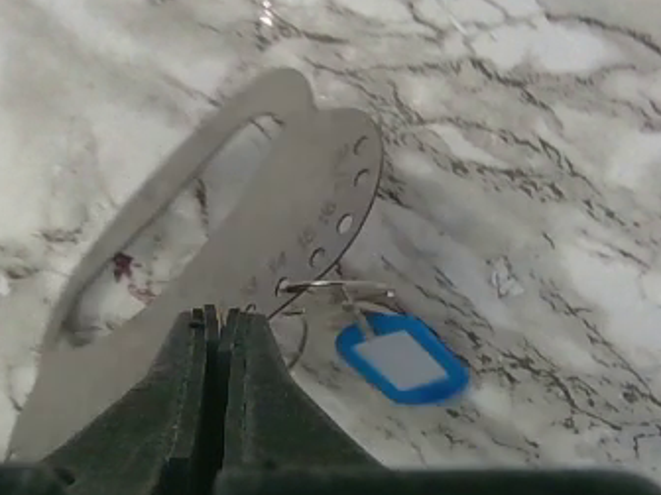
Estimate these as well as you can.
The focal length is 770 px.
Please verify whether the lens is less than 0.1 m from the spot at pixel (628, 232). No.
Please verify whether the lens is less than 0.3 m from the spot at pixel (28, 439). Yes.
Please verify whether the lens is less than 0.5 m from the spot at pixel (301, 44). Yes.
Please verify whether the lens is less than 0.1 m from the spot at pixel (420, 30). No.
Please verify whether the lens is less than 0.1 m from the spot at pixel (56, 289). No.
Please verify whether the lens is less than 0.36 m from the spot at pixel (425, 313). Yes.
